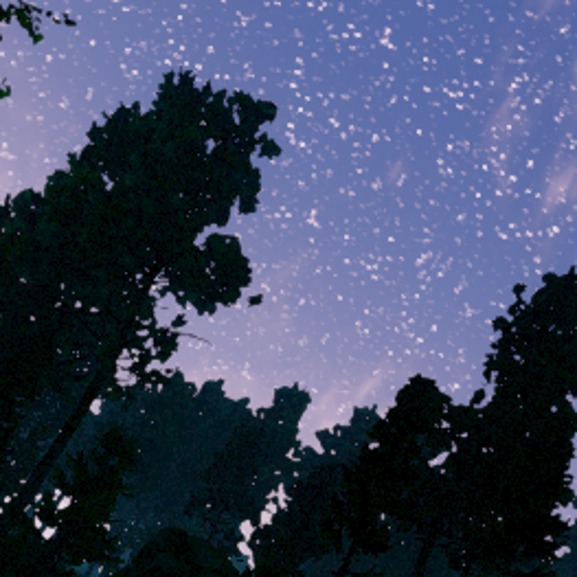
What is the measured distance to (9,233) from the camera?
73.9 meters

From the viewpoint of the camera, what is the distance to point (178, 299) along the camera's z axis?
241ft

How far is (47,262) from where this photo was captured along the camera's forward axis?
7002 centimetres

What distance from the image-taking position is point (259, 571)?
46.6 m

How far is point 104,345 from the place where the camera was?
198ft

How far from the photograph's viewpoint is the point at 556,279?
6631 cm
